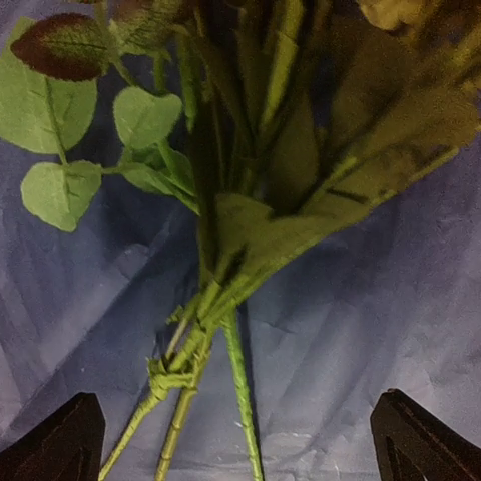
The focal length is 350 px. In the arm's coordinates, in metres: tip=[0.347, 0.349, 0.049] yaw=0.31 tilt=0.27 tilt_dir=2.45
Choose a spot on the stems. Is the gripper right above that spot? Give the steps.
Stems: at (235, 354)
Spot straight below the gripper: (259, 333)
Error right in the image ≈ -0.011 m
Error up in the image ≈ -0.011 m
Image right, in the arm's axes = (cos(yaw), sin(yaw)) = (cos(0.31), sin(0.31)) = (0.952, 0.305)
Image up, in the arm's axes = (-sin(yaw), cos(yaw)) = (-0.305, 0.952)
Move = error right · image right + error up · image up = -0.011 · (0.952, 0.305) + (-0.011) · (-0.305, 0.952) = (-0.007, -0.014) m
Target = tip + move = (0.347, 0.349) + (-0.007, -0.014) = (0.340, 0.335) m
Distance to move = √((-0.007)² + (-0.014)²) = 0.016 m
Lined up (within 0.02 m)? 0.016 < 0.02, so yes
